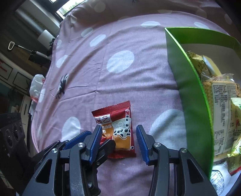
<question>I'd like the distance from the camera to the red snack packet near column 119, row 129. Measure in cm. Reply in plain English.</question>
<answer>The z-distance from the camera to the red snack packet near column 119, row 129 is 12.5 centimetres.</answer>
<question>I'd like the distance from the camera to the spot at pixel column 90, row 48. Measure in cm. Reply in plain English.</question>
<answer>The z-distance from the camera to the spot at pixel column 90, row 48 is 28.1 centimetres.</answer>
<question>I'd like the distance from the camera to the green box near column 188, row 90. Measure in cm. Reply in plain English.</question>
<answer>The z-distance from the camera to the green box near column 188, row 90 is 8.6 centimetres.</answer>
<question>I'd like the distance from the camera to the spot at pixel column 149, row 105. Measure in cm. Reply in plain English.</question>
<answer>The z-distance from the camera to the spot at pixel column 149, row 105 is 14.1 centimetres.</answer>
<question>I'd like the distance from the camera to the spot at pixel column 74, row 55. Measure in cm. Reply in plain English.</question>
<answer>The z-distance from the camera to the spot at pixel column 74, row 55 is 31.6 centimetres.</answer>
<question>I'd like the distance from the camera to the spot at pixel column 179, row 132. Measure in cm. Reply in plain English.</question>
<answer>The z-distance from the camera to the spot at pixel column 179, row 132 is 10.8 centimetres.</answer>
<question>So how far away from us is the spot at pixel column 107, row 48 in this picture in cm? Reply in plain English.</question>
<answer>The depth of the spot at pixel column 107, row 48 is 24.2 centimetres.</answer>
